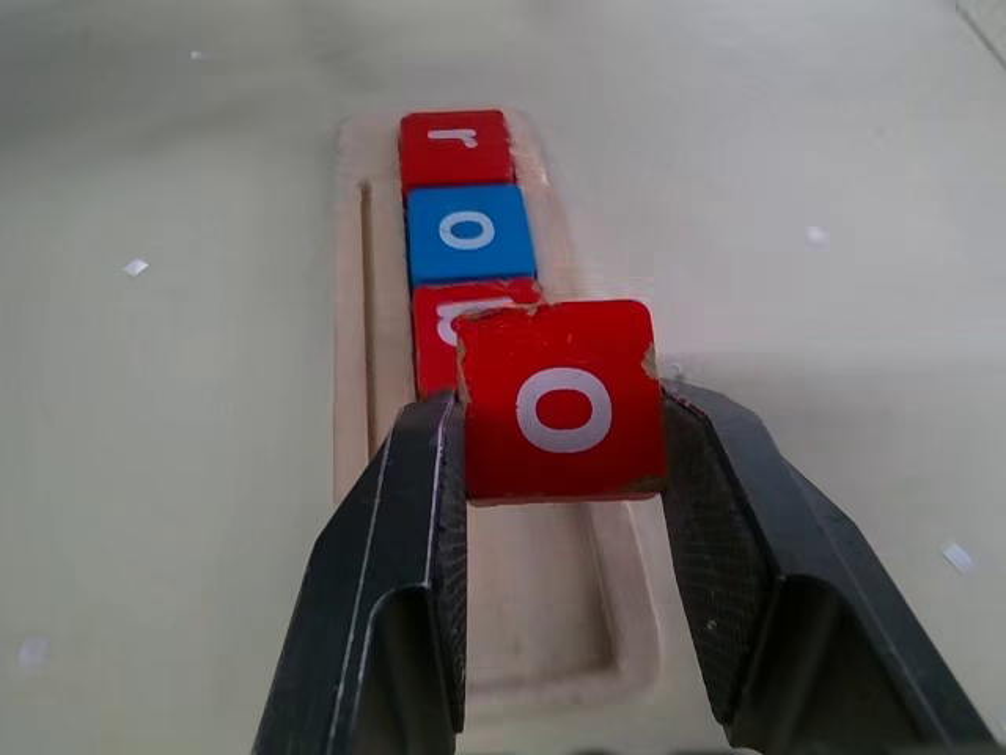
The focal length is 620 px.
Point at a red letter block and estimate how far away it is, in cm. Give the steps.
Location: (459, 148)
Endpoints: (400, 155), (508, 142)
Size in pixels = sqrt((508 - 400)**2 + (155 - 142)**2) = 109 px
Physical size ~ 3.1 cm
Depth = focal length * physical size / size in pixels = 620 * 3.1 / 109 = 17.6 cm
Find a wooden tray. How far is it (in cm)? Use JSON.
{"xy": [560, 606], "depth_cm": 11.9}
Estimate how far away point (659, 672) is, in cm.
11.2
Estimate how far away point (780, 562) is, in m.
0.058
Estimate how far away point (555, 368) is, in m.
0.095
